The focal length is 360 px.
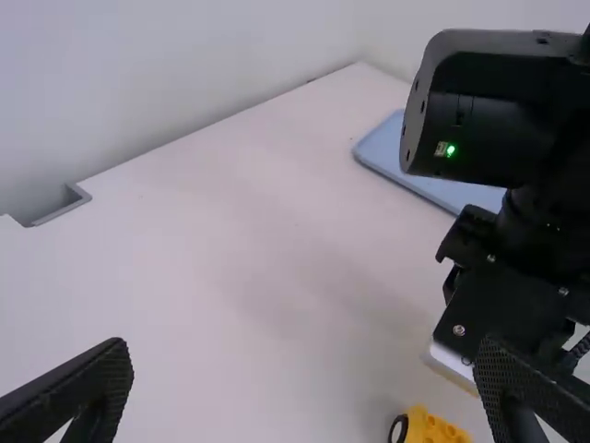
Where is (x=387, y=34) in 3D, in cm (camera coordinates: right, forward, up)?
(19.7, 83.3, 44.4)

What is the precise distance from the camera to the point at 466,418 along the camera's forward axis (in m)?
0.304

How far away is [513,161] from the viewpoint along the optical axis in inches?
6.59

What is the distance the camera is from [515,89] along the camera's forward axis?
15.2 centimetres

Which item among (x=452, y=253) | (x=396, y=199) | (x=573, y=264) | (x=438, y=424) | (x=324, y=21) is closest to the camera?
(x=573, y=264)

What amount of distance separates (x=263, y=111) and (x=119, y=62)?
259mm

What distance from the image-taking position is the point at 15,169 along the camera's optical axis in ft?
1.117

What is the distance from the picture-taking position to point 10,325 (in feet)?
0.869

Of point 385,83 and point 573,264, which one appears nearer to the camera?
point 573,264

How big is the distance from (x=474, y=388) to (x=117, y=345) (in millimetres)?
176

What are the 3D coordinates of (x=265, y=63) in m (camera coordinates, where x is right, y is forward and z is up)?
(-0.061, 0.593, 0.267)

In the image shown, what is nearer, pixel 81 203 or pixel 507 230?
pixel 507 230

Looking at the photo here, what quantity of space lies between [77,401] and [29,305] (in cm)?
26.6

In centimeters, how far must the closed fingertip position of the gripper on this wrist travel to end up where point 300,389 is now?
21.4

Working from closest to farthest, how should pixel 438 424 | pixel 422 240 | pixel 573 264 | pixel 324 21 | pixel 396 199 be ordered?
pixel 573 264 → pixel 438 424 → pixel 422 240 → pixel 396 199 → pixel 324 21

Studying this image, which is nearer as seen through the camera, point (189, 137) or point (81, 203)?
point (81, 203)

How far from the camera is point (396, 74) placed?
869 millimetres

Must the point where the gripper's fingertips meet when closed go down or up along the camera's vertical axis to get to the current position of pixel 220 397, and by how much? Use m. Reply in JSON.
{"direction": "down", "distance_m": 0.094}

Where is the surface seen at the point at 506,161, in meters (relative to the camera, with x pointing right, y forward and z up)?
(0.096, 0.168, 0.030)

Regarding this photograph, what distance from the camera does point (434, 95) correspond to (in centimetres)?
15.7

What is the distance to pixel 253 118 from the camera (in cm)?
57.2

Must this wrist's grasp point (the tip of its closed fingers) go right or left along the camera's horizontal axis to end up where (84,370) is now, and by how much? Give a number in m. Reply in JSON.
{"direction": "left", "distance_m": 0.046}

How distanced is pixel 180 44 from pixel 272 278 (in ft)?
0.985

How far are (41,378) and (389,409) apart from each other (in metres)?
0.281

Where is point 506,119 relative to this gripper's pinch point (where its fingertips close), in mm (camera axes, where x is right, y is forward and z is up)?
(89, 63, 81)

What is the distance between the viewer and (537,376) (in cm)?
7.1

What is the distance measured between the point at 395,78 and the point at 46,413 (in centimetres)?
94.6
